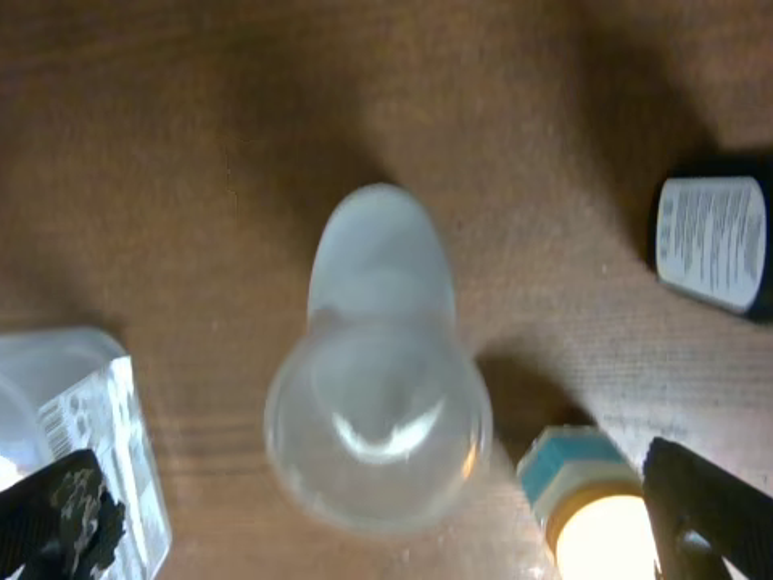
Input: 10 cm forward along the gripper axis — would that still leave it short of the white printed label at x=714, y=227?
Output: no
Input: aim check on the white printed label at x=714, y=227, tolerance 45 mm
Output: no
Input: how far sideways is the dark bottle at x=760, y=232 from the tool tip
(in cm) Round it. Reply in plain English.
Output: The left/right displacement of the dark bottle at x=760, y=232 relative to the tool tip is 10 cm right.
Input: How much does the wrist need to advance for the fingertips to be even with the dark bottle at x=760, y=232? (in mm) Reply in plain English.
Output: The along-axis distance from the fingertips to the dark bottle at x=760, y=232 works out to 56 mm.
